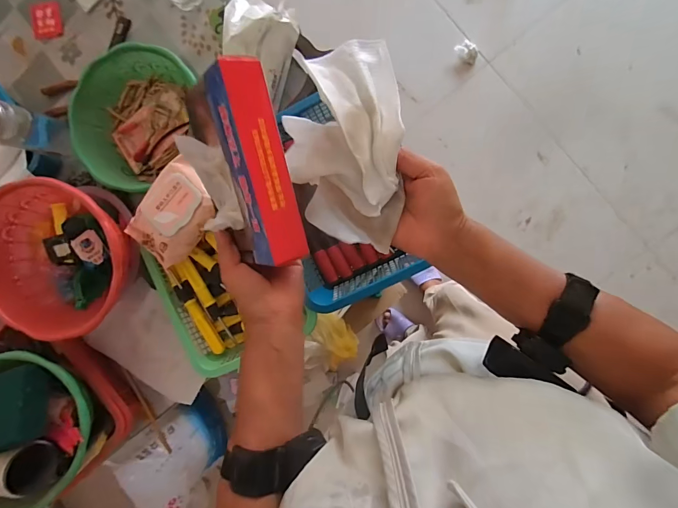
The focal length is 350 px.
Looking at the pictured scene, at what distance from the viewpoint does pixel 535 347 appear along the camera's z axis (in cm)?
29.5

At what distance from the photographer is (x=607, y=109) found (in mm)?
1203

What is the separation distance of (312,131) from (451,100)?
1.122 m

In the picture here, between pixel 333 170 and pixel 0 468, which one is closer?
pixel 333 170

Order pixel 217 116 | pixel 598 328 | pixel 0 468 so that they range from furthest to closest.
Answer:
pixel 0 468, pixel 217 116, pixel 598 328

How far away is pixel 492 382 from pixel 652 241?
4.249 feet

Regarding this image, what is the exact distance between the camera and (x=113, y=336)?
0.634m

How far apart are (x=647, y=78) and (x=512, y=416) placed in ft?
4.804

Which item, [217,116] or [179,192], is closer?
[217,116]

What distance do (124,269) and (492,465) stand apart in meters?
0.523

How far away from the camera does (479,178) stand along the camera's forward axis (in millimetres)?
1338

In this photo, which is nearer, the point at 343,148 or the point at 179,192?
the point at 343,148

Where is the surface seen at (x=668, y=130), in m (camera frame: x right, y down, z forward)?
(1.076, -0.403, 1.157)

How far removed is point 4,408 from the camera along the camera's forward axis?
0.492m

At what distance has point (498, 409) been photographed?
0.776ft

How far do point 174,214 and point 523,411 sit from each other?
463 mm

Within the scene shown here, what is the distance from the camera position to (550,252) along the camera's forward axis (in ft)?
4.094

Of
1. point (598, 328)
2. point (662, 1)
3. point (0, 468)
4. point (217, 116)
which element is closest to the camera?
point (598, 328)

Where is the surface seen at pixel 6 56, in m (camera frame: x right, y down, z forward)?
(-0.645, -0.384, 0.688)

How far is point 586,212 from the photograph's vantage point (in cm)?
120.1

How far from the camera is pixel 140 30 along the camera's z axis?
2.102 feet

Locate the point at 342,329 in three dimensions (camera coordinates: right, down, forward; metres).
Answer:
(0.010, 0.206, 0.965)

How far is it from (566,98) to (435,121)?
1.479ft
